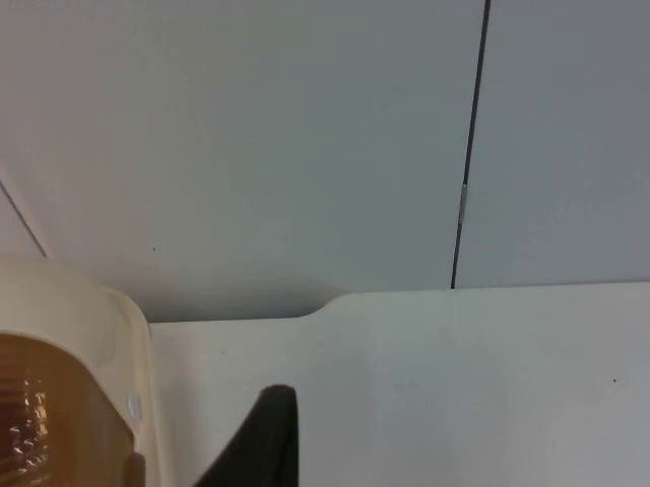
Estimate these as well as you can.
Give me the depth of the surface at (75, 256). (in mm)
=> Roughly 614 mm from the viewpoint.
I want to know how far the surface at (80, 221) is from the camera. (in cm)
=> Somewhere near 57.8 cm.
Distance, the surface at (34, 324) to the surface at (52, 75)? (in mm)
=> Roughly 213 mm in a straight line.
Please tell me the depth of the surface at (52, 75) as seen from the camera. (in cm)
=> Close to 46.1 cm.
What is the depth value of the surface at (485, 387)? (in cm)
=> 56.2 cm.
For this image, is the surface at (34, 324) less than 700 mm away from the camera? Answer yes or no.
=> Yes.
